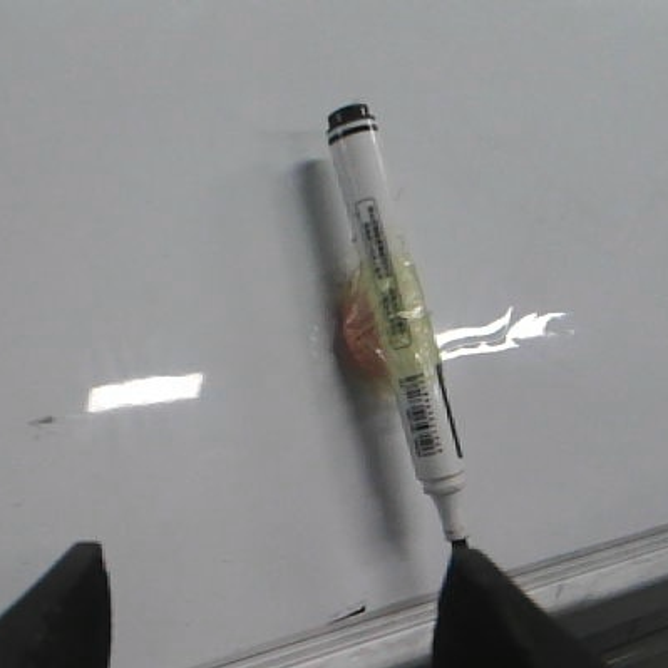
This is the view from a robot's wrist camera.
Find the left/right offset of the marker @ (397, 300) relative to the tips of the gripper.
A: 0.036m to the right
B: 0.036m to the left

A: 0.036m to the right

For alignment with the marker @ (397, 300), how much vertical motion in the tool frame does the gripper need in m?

0.007m up

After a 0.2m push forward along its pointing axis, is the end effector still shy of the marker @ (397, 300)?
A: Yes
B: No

B: No

